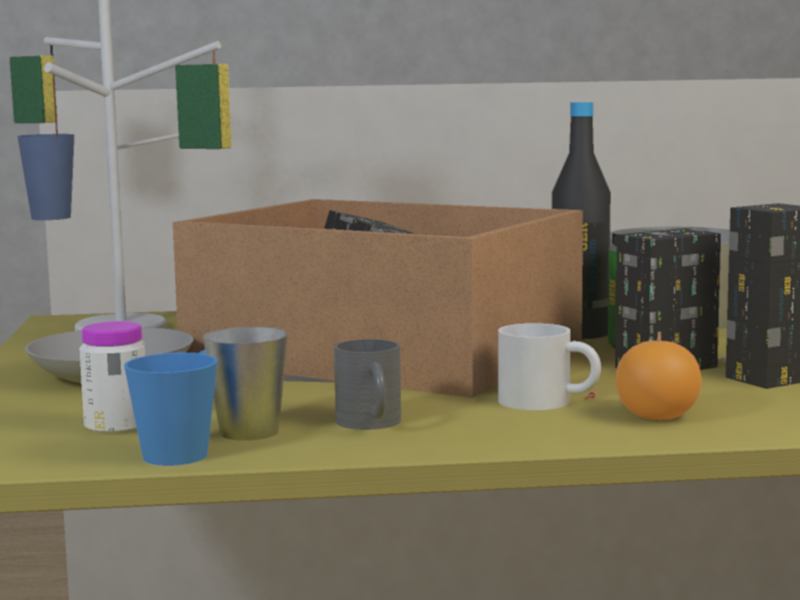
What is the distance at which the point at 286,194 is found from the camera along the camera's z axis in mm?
2182

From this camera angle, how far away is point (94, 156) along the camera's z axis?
2140 millimetres

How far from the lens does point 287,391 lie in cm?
144.4

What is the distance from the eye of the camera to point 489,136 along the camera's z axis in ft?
7.217

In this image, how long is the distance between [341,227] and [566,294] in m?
0.294

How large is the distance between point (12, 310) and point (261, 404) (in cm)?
283.1

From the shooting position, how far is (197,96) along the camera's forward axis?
1.662 metres

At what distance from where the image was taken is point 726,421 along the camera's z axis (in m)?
1.295

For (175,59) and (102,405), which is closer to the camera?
(102,405)

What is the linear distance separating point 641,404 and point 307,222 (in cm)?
66.5

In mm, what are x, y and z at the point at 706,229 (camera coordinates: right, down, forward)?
(440, -101, 1891)

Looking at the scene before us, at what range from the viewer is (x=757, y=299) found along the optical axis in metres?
1.418

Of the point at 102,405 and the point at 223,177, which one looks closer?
the point at 102,405

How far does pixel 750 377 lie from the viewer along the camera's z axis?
1.439 metres

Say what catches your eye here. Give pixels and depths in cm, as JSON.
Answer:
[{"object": "mug", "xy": [540, 366], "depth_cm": 134.1}]

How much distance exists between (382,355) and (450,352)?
0.146 m

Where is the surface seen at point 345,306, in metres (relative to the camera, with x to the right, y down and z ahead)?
(-0.061, 0.007, 1.463)
